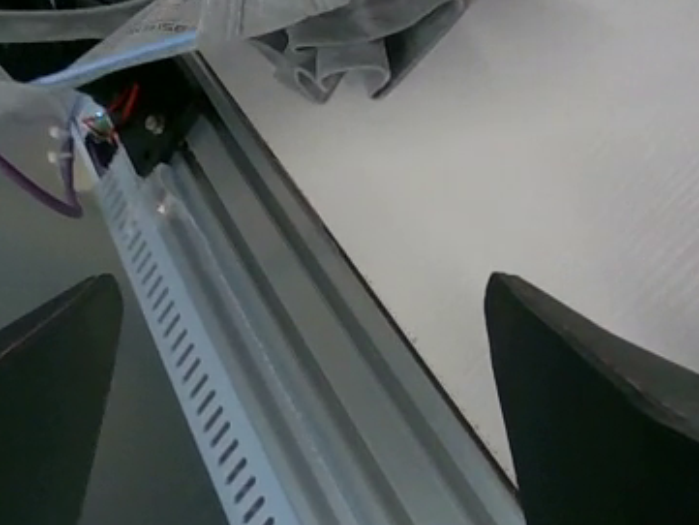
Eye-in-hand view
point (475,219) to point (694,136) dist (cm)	9
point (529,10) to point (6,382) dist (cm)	28
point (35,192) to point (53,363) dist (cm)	51
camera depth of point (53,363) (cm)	11
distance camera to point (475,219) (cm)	31
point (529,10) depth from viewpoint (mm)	313
